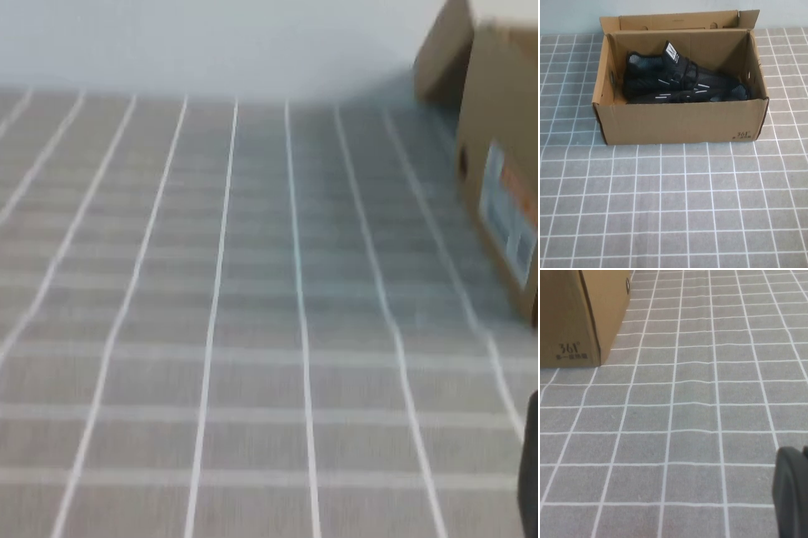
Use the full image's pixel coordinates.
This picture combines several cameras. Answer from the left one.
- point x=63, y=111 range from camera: 71.1 cm
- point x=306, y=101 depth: 75.4 cm
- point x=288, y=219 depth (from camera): 53.0 cm
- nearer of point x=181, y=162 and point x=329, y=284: point x=329, y=284
